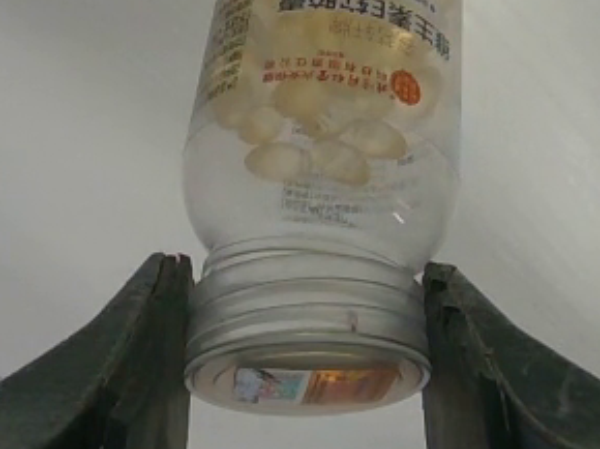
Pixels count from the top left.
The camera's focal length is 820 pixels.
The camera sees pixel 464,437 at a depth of 4 inches.
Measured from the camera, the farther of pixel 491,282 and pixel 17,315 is pixel 17,315.
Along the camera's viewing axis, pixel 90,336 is 4 inches out.
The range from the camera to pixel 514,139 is 9 inches.
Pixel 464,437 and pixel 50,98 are 7 inches apart.
